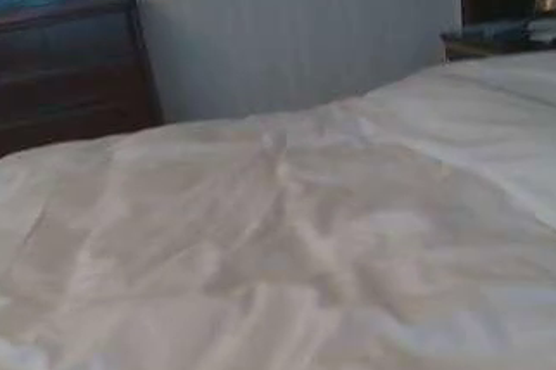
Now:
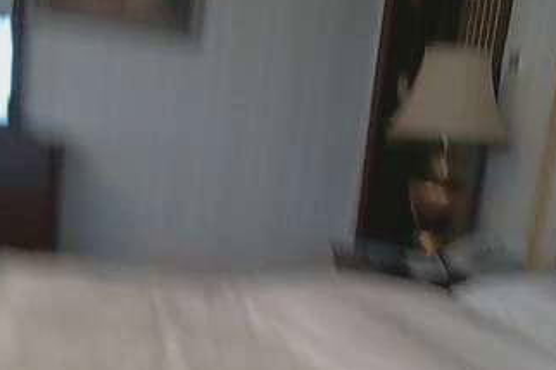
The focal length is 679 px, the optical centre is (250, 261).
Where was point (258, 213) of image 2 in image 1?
[353, 24]
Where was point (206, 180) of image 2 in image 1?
[290, 3]
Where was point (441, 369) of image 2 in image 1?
out of view
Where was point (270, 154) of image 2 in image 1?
out of view
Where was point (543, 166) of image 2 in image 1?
out of view
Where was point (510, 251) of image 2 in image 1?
out of view
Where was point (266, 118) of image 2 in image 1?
out of view
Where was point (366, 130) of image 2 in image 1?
out of view
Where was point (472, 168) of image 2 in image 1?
out of view
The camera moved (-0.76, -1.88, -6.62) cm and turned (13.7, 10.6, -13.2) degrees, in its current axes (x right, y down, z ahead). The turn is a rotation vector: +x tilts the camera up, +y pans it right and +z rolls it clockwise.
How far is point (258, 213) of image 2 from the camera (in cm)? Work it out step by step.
Match in image 1: (353, 24)
Lens distortion: small
Without the rotation = (353, 24) rotated by (-13.7, -10.6, 13.2) degrees = (255, 210)
Parallax in x = 255 - 258 = -3 px, too small to triangulate
Estimated depth ≈ 371.0 cm
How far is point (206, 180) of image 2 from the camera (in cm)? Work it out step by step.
Match in image 1: (290, 3)
Lens distortion: small
Without the rotation = (290, 3) rotated by (-13.7, -10.6, 13.2) degrees = (202, 176)
Parallax in x = 202 - 206 = -4 px, too small to triangulate
Estimated depth ≈ 360.9 cm
